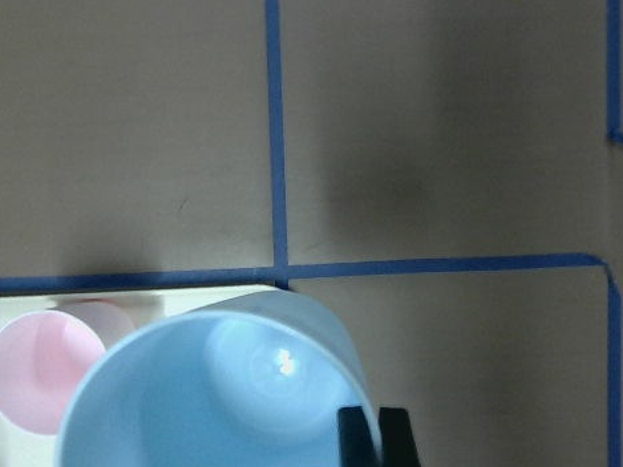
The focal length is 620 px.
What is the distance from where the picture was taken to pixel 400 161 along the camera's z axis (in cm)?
43.9

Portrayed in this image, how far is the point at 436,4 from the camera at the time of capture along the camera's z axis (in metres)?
0.429

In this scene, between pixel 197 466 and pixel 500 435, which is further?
pixel 500 435

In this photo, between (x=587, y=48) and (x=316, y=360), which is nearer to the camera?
(x=316, y=360)

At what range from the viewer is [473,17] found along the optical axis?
0.428 metres

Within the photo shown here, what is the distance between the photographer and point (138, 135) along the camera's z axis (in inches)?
17.52

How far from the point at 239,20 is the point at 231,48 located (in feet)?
0.067

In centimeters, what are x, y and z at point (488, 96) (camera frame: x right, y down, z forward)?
(12.6, -9.8, 43.2)

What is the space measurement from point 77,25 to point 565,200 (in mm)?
369

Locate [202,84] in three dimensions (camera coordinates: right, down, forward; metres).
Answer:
(-0.077, -0.106, 0.440)

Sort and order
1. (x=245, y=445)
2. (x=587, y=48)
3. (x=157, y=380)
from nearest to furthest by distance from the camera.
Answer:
1. (x=157, y=380)
2. (x=245, y=445)
3. (x=587, y=48)

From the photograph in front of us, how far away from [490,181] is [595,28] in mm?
130

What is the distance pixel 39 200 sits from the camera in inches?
17.77

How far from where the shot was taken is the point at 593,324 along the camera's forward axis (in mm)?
441

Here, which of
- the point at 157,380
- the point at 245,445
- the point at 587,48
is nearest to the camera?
the point at 157,380

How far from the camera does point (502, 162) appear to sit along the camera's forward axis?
17.14 inches

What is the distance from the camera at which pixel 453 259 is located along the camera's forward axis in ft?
1.450

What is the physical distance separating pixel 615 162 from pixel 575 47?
0.087 m

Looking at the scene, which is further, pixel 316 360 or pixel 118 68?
pixel 118 68

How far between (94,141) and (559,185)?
335 mm

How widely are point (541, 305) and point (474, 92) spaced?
16.1 centimetres

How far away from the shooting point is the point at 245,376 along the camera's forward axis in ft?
0.715

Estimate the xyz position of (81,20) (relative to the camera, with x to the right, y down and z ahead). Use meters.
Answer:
(-0.163, -0.151, 0.440)
